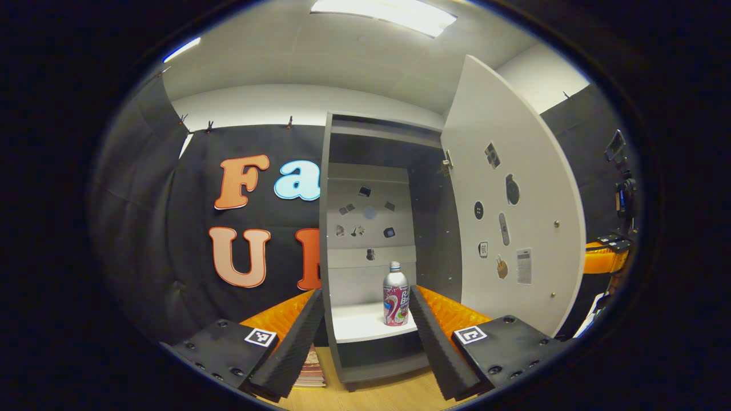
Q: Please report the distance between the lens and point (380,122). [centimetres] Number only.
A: 49.7
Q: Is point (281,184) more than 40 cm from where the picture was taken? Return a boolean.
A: true
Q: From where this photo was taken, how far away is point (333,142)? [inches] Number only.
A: 20.2
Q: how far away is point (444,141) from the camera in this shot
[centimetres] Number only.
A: 51.3
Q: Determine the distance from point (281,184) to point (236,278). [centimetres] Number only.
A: 51.2
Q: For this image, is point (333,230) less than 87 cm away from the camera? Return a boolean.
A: true
